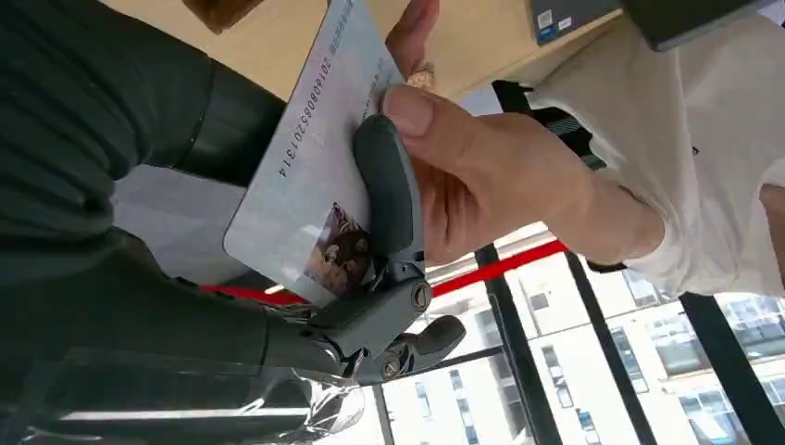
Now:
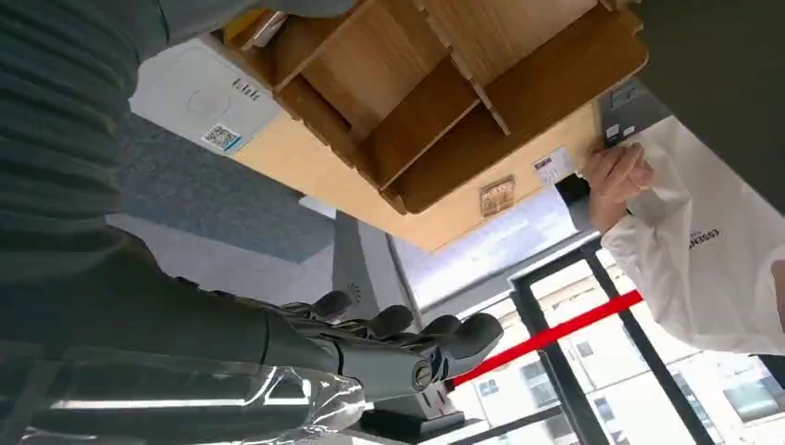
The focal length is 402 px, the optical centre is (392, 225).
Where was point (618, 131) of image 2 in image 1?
[552, 20]
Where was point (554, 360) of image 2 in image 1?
[506, 306]
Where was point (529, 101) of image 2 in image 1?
out of view
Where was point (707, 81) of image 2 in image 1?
out of view
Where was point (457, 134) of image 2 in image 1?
out of view
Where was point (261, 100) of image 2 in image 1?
out of view
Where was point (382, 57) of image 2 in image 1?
out of view
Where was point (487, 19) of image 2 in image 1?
out of view
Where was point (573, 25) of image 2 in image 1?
out of view
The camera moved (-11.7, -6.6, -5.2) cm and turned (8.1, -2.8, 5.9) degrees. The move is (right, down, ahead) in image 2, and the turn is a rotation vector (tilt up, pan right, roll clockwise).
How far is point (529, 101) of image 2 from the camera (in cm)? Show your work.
Same point in image 1: out of view, so can't triangulate
Depth ≈ 28.4 cm
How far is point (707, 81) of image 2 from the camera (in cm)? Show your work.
Same point in image 1: out of view, so can't triangulate
Depth ≈ 28.6 cm
